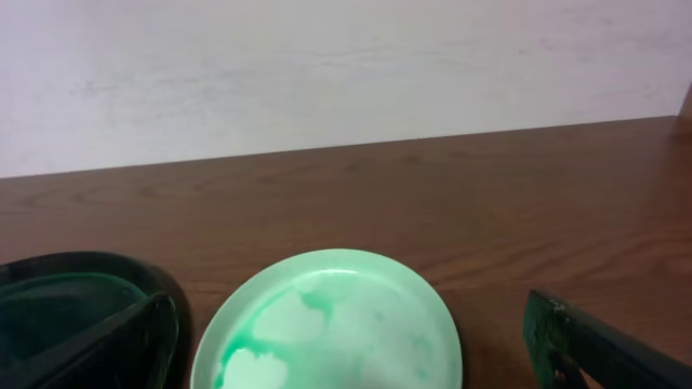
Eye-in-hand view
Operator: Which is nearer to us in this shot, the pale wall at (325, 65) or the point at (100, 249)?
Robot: The point at (100, 249)
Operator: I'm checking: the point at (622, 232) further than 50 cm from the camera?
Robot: Nope
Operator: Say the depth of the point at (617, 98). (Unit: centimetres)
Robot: About 56.8 cm
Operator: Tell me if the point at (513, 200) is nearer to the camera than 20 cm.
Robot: Nope
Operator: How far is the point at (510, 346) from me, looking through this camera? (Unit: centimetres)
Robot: About 26.2 cm
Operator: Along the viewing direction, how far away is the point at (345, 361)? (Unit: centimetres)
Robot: About 25.7 cm
